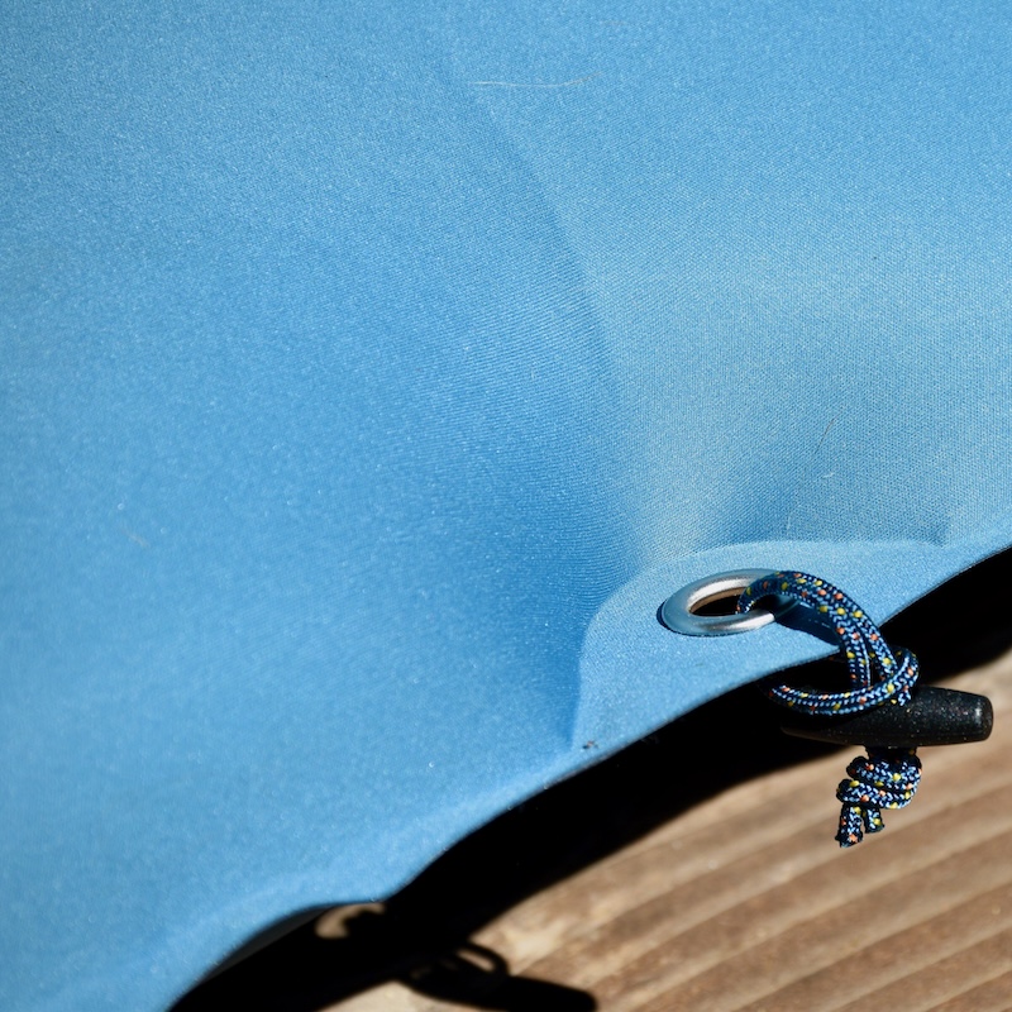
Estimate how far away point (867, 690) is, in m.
0.776
